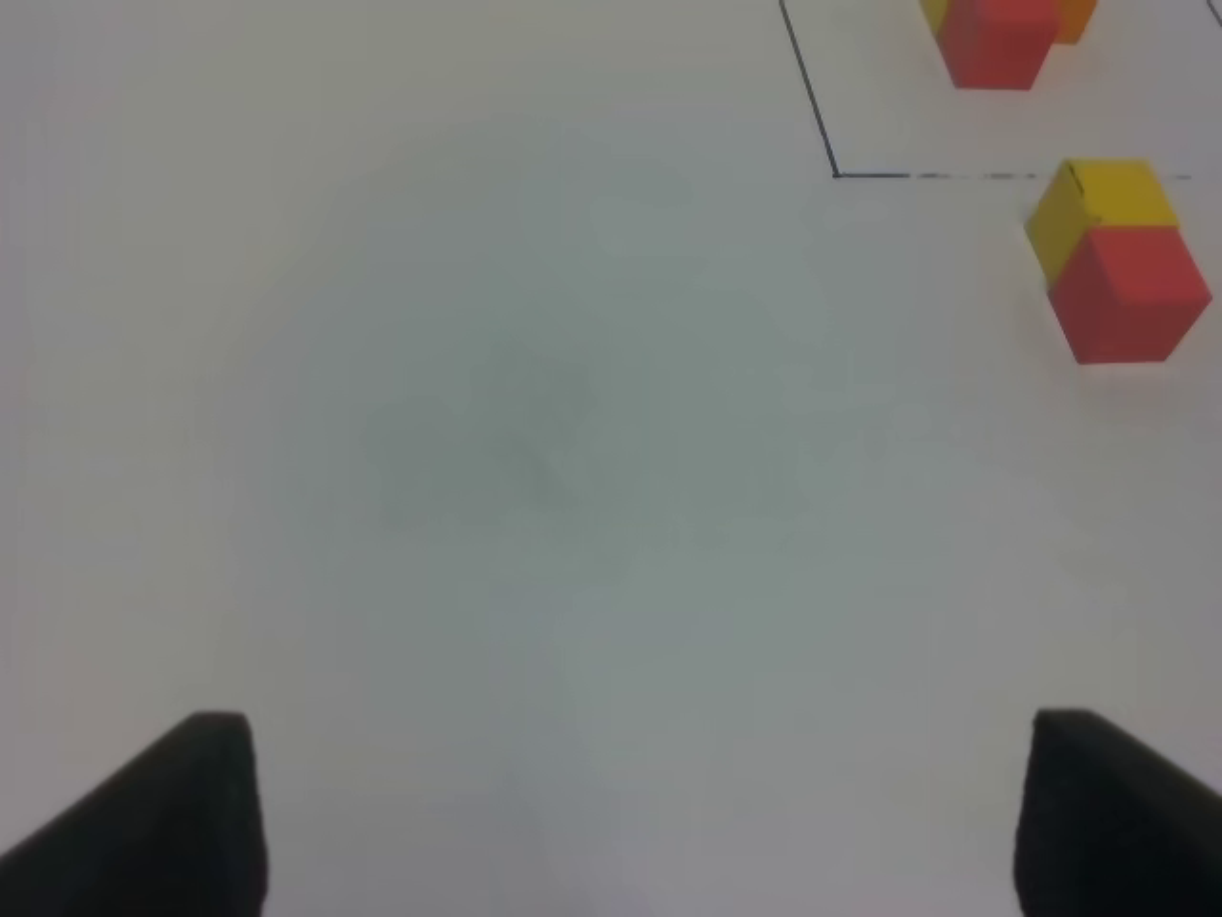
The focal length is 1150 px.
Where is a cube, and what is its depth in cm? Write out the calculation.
Location: (1131, 291)
Edges: (1131, 228), (1131, 362)
Apparent size = 362 - 228 = 134 px
True size: about 5.3 cm
Depth = focal length * true size / apparent size = 1150 * 5.3 / 134 = 45.5 cm
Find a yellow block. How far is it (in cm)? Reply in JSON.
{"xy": [1093, 191], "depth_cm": 47.4}
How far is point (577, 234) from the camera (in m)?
0.49
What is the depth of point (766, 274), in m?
0.48
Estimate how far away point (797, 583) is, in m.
0.40
